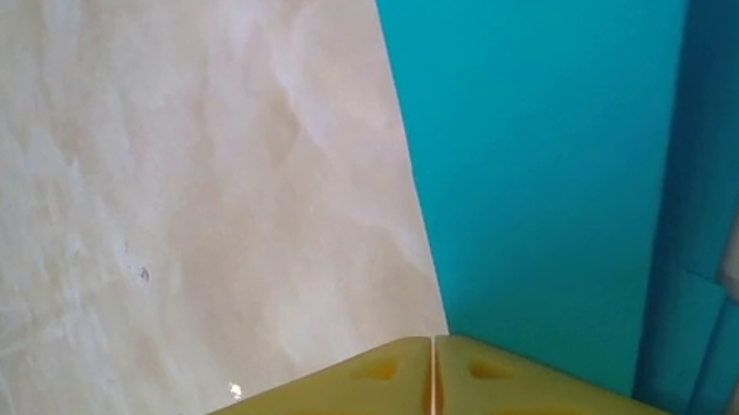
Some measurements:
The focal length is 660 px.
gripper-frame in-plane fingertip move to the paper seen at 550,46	right 0.01 m, up 0.05 m
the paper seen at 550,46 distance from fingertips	0.05 m
